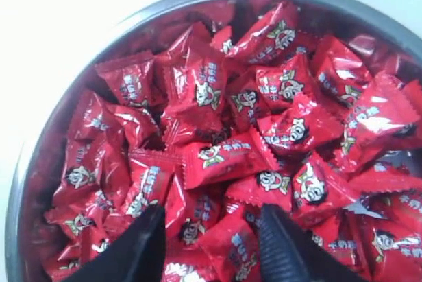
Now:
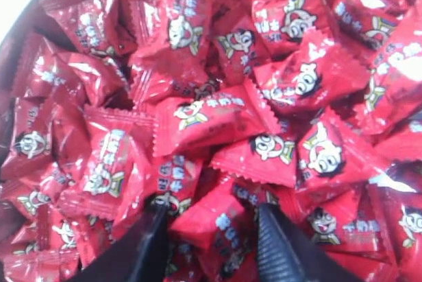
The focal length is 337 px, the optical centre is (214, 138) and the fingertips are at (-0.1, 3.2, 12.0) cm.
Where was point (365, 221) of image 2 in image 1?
[345, 241]
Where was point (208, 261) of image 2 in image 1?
[224, 270]
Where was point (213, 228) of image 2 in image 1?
[229, 244]
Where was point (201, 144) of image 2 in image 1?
[219, 179]
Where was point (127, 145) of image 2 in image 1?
[161, 178]
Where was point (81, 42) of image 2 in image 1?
[123, 97]
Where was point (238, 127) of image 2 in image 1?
[247, 165]
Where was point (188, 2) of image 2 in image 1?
[210, 72]
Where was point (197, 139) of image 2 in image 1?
[216, 175]
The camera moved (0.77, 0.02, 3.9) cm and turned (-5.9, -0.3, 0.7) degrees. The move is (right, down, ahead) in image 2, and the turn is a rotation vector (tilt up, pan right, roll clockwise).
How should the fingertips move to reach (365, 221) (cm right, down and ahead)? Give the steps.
Same point in image 1: (345, 241)
Lens distortion: small
With the camera's turn undone = (345, 241) rotated by (5.9, 0.3, -0.7) degrees = (345, 203)
Parallax in x = 345 - 365 = -20 px
Pixels from centre = 345 - 214 = 131 px
Depth = (focal length * move right - pixels from centre * move ahead) / parallax = (337 * 0.77 - 131 * 3.9) / (-20) = (259.49 - 510.9) / (-20) = -251.41 / (-20) = 12.6 cm
Right of the camera = (x - centre x) * depth / focal length = (365 - 214) * 12.6 / 337 = 5.6 cm
Down from the camera = (y - centre y) * depth / focal length = (221 - 138) * 12.6 / 337 = 3.1 cm
Offset = (right, down, depth) - fingertips = (5.6, 3.1, 12.6) - (-0.1, 3.2, 12.0) = (5.7, -0.1, 0.6) cm
Is that point where the fingertips would close? no
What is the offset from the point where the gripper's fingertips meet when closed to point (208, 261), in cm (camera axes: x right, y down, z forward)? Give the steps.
Same point in image 1: (224, 270)
Lens distortion: small
With the camera's turn undone = (224, 270) rotated by (5.9, 0.3, -0.7) degrees = (227, 231)
Parallax in y = 231 - 261 = -30 px
Pixels from centre = 231 - 138 = 93 px
Depth = (focal length * move down - pixels from centre * move ahead) / parallax = (337 * 0.02 - 93 * 3.9) / (-30) = (6.74 - 362.7) / (-30) = -355.96 / (-30) = 11.9 cm
Right of the camera = (x - centre x) * depth / focal length = (208 - 214) * 11.9 / 337 = -0.2 cm
Down from the camera = (y - centre y) * depth / focal length = (261 - 138) * 11.9 / 337 = 4.3 cm
Offset = (right, down, depth) - fingertips = (-0.2, 4.3, 11.9) - (-0.1, 3.2, 12.0) = (-0.1, 1.1, -0.1) cm
Is that point where the fingertips would close? maybe
